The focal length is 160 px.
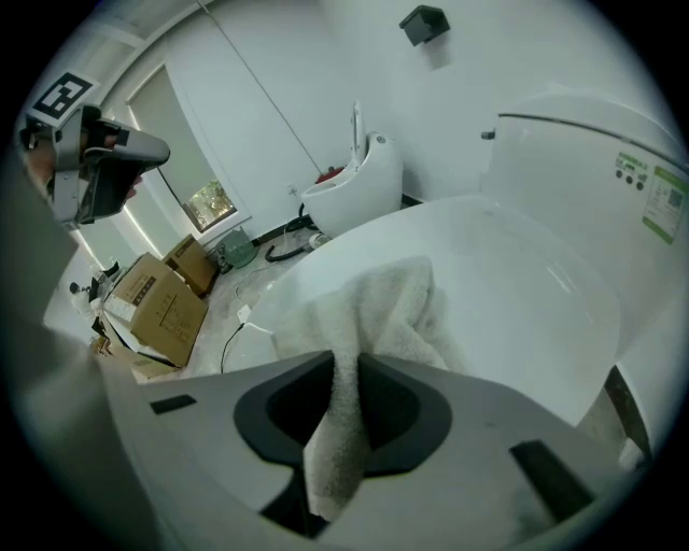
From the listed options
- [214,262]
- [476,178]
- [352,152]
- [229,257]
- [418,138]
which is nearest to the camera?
[476,178]

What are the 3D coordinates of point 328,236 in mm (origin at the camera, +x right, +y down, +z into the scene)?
(-104, -228, 1128)

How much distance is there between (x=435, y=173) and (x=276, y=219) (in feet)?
5.170

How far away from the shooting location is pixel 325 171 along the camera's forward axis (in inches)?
58.87

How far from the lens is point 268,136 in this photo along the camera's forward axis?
3.937ft

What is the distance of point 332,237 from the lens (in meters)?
1.127

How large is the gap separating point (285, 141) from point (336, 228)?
110.0 cm

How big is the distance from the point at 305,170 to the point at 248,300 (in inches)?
51.96

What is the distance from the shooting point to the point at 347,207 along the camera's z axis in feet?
3.002

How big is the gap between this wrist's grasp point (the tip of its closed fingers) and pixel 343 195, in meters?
0.892

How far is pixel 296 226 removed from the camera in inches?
65.28

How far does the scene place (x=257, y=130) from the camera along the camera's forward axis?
114.6 cm

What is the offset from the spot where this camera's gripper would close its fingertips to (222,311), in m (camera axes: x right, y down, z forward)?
(-0.926, 0.281, 0.950)

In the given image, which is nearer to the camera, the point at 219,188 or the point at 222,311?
the point at 222,311

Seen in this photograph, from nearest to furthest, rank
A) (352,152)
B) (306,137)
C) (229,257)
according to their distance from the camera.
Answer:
(352,152)
(306,137)
(229,257)

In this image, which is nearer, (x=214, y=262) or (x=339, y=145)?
(x=339, y=145)

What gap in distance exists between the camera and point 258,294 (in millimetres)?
1066

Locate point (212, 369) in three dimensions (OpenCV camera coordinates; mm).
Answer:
(-739, 573, 676)

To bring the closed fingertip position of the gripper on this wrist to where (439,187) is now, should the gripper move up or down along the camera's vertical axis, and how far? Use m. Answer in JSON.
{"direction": "up", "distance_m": 0.545}

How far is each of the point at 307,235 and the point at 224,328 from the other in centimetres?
106.3

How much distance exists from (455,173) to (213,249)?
85.91 inches

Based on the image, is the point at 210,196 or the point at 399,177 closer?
the point at 399,177

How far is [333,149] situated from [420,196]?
960mm

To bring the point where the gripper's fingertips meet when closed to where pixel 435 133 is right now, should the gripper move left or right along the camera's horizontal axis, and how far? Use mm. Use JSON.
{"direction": "right", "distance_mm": 494}

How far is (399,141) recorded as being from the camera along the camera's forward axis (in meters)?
0.970

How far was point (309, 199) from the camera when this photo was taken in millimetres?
936

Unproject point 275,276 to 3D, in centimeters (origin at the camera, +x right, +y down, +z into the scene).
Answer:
(-51.9, 5.8, 117.4)
